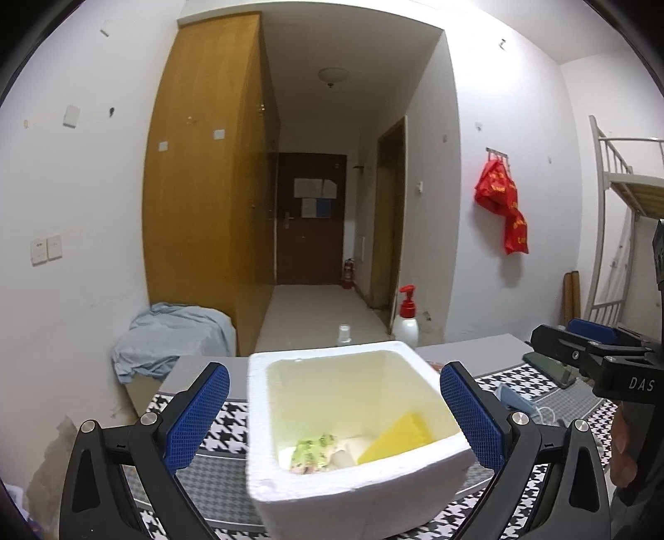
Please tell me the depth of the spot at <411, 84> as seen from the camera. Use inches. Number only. 64.1
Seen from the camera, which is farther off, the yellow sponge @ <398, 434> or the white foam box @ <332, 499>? yellow sponge
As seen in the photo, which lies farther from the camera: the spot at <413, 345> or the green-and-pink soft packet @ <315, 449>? spot at <413, 345>
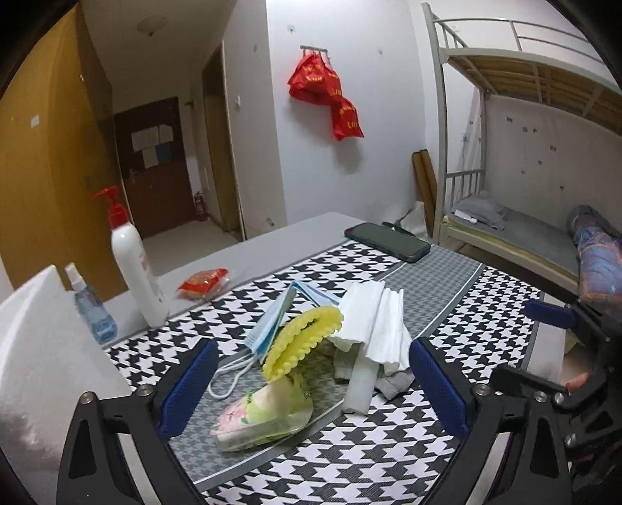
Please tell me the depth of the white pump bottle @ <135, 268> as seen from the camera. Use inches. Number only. 9.4
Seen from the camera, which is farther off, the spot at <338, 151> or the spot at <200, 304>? spot at <338, 151>
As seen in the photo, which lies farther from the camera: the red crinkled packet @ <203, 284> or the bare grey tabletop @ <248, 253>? bare grey tabletop
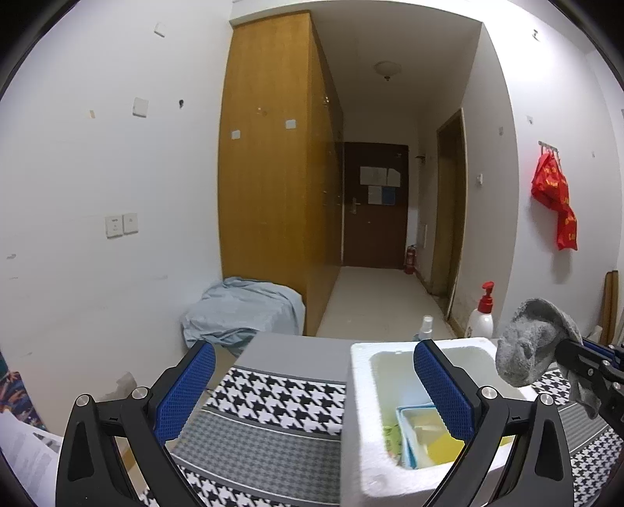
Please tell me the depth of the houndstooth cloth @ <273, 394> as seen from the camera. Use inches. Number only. 14.8
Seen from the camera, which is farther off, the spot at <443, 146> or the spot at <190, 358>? spot at <443, 146>
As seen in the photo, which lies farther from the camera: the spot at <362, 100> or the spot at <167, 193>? spot at <362, 100>
